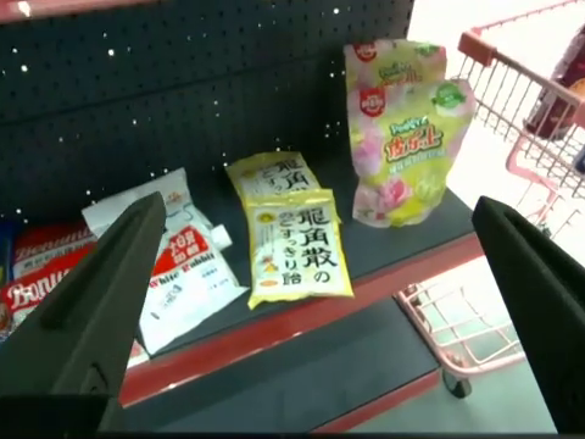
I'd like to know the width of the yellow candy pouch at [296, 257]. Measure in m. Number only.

0.121

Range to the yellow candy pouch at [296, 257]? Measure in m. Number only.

0.530

